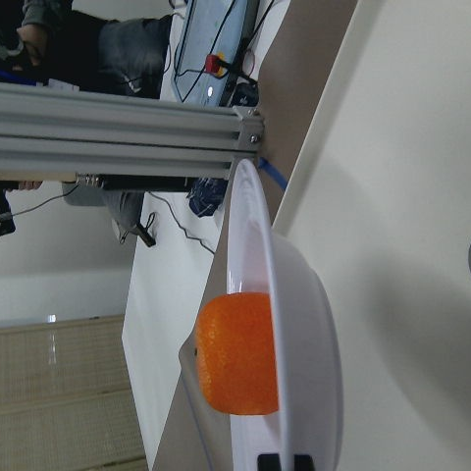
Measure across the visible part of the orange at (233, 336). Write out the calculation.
Real size ≈ 5.3 cm
Endpoints: (230, 294), (239, 414)
Size in the image = √((239 - 230)² + (414 - 294)²) = 120 px
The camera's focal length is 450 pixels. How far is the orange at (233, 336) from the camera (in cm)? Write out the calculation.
Distance from the camera = focal length · real size / size in the image = 450 · 5.3 / 120 = 19.9 cm
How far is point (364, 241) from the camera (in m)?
0.307
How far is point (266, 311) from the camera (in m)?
0.205
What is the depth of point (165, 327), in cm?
113.9
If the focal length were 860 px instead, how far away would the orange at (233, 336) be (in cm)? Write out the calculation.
Distance from the camera = focal length · real size / size in the image = 860 · 5.3 / 120 = 38.0 cm
